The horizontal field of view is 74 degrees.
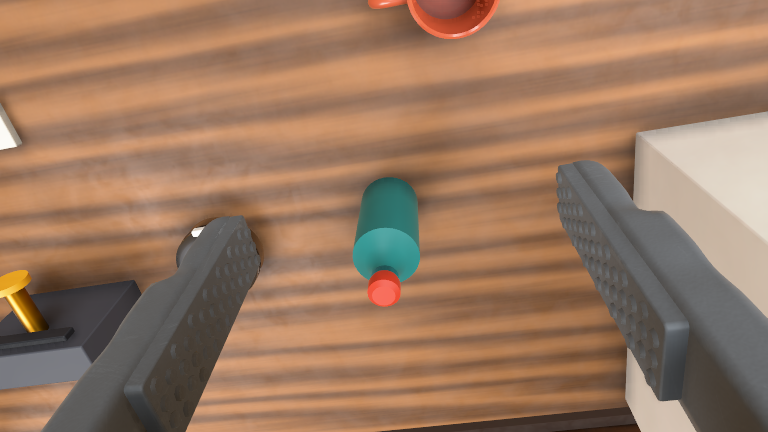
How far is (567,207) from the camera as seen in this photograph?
0.119 metres

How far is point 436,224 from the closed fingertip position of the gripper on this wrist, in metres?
0.503

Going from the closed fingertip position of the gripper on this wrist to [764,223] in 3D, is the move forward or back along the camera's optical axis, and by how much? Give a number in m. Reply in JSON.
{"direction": "forward", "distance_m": 0.246}

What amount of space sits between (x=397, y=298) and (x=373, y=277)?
2.9 centimetres

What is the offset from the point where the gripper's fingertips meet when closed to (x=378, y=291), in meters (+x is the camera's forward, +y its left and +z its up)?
(0.322, 0.009, -0.067)

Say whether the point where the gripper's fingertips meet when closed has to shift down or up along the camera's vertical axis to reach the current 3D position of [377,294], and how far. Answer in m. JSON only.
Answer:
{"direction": "down", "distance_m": 0.070}

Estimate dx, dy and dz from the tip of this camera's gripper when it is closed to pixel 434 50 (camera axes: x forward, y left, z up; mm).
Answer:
(400, -49, 173)

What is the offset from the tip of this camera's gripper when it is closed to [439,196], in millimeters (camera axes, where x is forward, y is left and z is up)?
(480, -62, 23)

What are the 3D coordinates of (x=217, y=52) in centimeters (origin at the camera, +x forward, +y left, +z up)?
(54.5, 17.7, 17.4)

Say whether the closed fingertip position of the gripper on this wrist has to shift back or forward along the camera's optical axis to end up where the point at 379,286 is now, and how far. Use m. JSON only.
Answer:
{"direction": "forward", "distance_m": 0.320}

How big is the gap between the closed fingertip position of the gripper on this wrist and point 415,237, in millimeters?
382

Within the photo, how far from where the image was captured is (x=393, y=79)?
551mm

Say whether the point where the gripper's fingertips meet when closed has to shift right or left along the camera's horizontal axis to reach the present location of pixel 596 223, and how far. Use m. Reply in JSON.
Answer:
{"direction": "right", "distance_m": 0.037}

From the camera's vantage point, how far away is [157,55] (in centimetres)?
54.8

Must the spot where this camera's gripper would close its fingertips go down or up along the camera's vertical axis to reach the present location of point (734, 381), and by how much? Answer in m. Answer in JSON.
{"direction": "down", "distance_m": 0.020}

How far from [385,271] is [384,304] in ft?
0.097

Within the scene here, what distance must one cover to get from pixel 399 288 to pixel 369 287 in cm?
2.7

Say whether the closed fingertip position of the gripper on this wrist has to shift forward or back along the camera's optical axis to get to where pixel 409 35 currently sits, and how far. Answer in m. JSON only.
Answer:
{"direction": "forward", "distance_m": 0.394}

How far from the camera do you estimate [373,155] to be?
593 millimetres

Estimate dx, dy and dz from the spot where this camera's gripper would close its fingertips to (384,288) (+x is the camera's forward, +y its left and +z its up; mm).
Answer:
(320, 4, -64)
